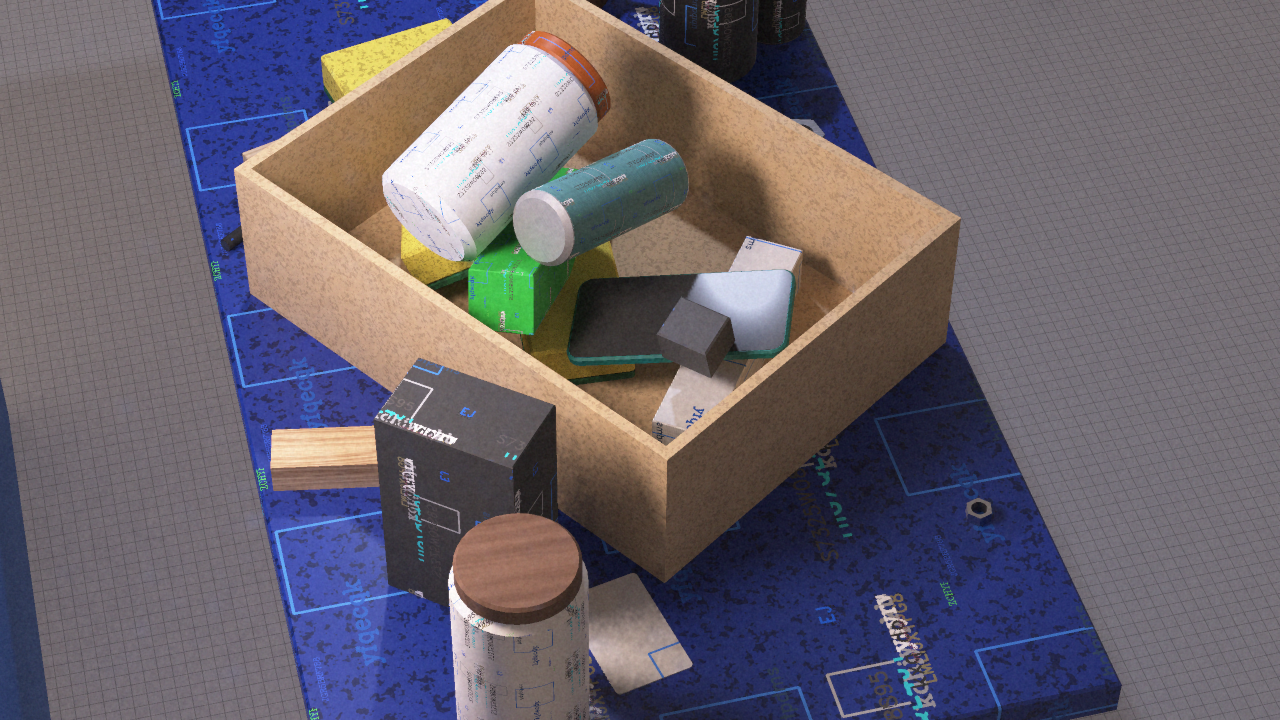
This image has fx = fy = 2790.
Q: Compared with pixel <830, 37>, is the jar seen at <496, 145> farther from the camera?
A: no
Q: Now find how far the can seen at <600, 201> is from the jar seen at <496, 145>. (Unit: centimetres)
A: Best guess: 8 cm.
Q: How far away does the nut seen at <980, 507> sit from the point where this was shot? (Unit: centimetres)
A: Maybe 187 cm.
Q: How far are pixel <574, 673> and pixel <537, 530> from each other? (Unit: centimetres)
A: Close to 9 cm.
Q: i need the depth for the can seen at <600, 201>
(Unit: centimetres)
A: Roughly 187 cm from the viewpoint.
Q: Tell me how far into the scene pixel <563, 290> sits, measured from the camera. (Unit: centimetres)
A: 195 cm from the camera.
